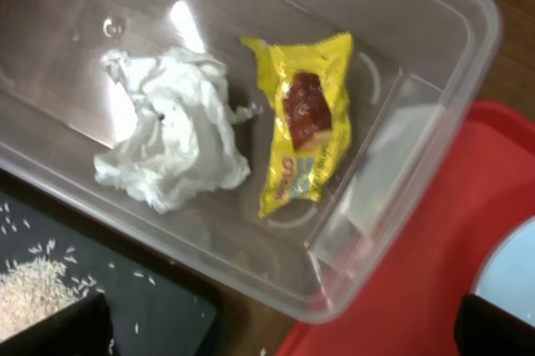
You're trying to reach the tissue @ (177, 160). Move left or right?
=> left
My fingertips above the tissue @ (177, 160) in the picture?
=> no
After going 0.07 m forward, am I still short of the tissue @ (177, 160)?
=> yes
